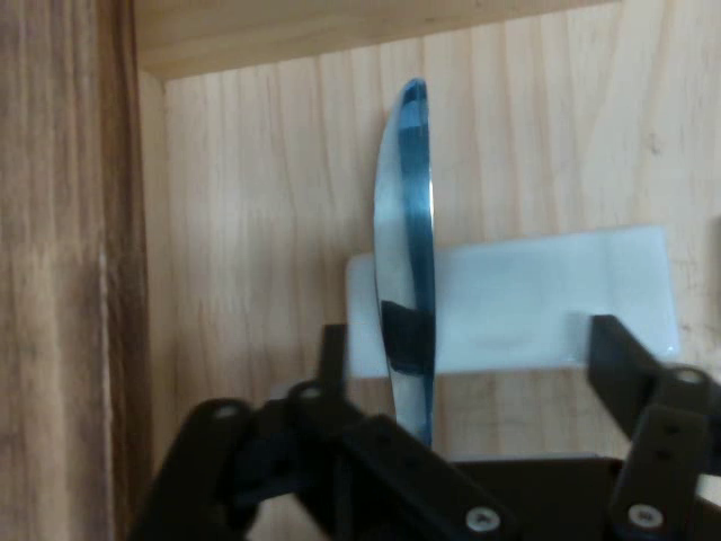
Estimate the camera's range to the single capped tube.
I don't see the single capped tube anywhere in the frame.

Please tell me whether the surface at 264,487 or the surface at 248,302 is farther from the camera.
the surface at 248,302

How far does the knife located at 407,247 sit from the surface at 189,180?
about 10.9 cm

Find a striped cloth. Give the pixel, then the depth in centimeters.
I can't answer that: there isn't a striped cloth in the photo.

